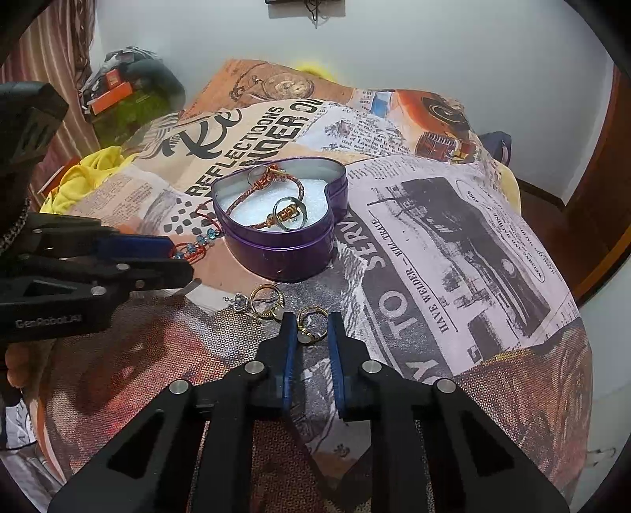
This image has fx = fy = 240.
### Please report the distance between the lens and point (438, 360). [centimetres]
Looking through the camera, point (438, 360) is about 9.9 centimetres away.

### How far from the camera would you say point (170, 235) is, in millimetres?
From the lens, point (170, 235) is about 177 millimetres away.

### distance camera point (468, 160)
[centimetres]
Point (468, 160) lies at roughly 29.6 centimetres from the camera.

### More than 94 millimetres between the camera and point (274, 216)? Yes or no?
Yes

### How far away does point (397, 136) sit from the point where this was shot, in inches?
The distance from the camera to point (397, 136) is 12.1 inches.

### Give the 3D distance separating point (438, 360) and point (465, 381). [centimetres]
A string stretched from point (438, 360) to point (465, 381) would measure 1.9 centimetres.

